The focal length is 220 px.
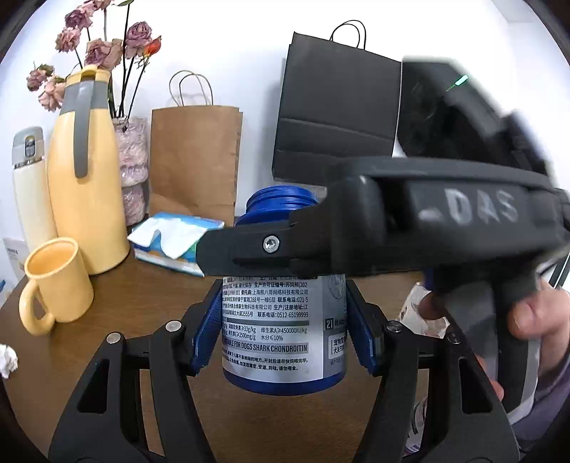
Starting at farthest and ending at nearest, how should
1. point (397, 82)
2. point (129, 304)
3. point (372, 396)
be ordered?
point (397, 82) → point (129, 304) → point (372, 396)

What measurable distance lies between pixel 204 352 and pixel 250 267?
4.0 centimetres

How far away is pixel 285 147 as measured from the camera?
389 mm

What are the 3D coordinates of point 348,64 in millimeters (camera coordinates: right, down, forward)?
(128, -318, 328)

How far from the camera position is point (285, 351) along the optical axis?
7.2cm

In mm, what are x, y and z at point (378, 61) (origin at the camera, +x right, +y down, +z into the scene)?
(197, -343, 324)

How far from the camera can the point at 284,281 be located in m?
0.079

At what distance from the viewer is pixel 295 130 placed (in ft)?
1.238

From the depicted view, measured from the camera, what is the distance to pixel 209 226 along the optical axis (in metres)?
0.334

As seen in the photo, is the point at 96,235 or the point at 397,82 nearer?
the point at 96,235

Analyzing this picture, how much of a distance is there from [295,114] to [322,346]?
0.385 metres

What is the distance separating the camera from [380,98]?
359 millimetres

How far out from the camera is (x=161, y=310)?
225 mm

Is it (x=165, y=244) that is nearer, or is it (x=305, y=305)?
(x=305, y=305)

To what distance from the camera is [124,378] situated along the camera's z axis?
1.75 inches

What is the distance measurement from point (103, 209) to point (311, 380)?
325mm

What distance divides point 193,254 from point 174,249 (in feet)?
0.102

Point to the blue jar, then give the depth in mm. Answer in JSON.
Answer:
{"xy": [285, 327], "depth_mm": 75}
